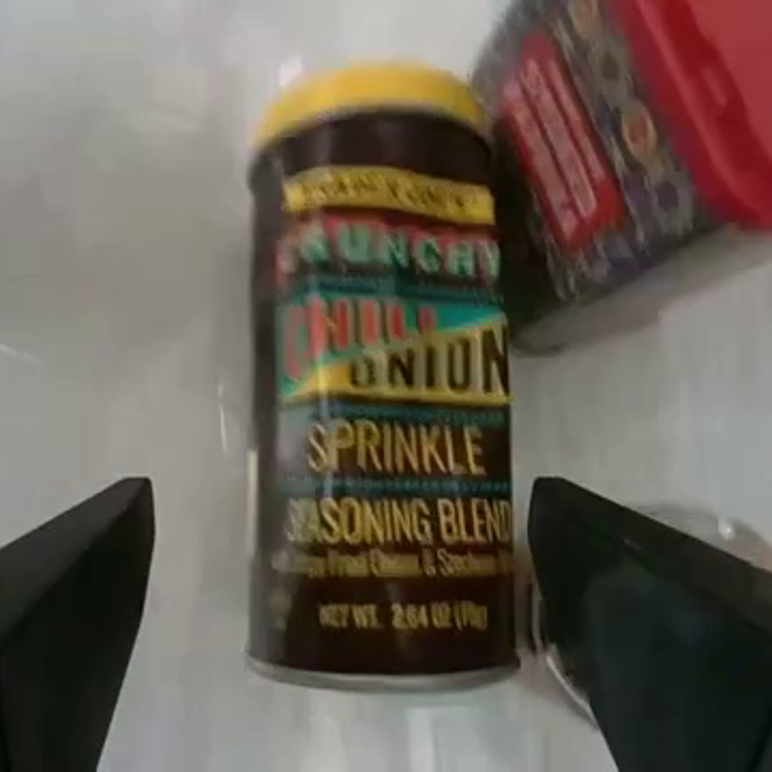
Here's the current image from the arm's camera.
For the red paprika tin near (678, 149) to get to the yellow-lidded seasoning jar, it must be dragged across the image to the left.
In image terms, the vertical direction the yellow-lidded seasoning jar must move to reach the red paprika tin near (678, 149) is up.
